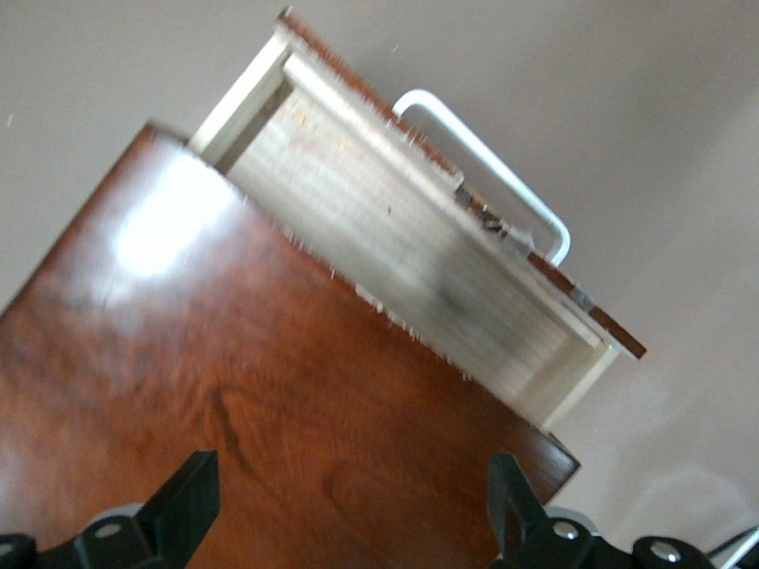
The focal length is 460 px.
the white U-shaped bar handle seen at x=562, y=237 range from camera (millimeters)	500
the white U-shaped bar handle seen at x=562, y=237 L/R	right
